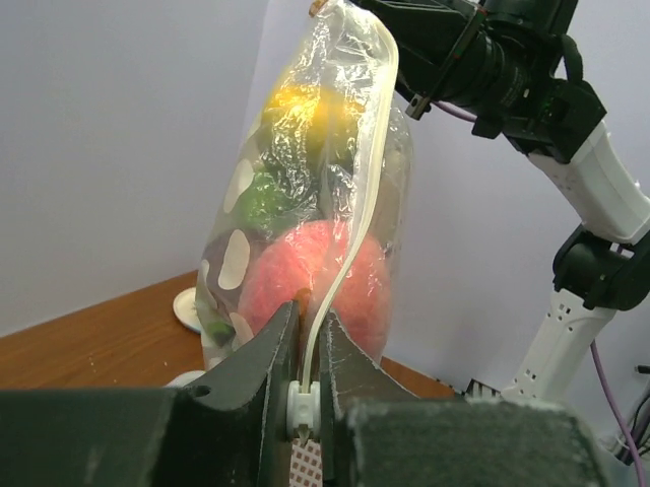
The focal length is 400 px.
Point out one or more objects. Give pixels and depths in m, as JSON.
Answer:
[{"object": "white zip strip", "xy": [367, 208], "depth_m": 0.145}]

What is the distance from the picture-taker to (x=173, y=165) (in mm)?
851

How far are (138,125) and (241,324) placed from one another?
0.70m

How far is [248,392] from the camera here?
0.234 feet

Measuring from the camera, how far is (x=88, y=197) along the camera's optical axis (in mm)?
690

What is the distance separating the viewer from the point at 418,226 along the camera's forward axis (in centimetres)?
88.5

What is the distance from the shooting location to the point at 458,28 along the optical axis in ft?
0.82

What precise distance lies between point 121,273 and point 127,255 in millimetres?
40

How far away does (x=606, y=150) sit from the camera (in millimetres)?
392

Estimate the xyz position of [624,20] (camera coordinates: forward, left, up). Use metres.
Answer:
(0.672, -0.501, 0.387)

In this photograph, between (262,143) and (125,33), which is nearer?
(262,143)

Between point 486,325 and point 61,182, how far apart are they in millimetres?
864

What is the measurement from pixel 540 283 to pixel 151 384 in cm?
75.9

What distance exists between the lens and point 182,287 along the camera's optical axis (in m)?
0.94

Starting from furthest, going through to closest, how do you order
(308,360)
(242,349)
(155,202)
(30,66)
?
(155,202), (30,66), (308,360), (242,349)

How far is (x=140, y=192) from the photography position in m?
0.79

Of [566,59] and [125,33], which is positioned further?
[125,33]

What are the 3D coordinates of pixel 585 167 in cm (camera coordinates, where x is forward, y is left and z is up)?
(38.9, -25.2, 7.8)
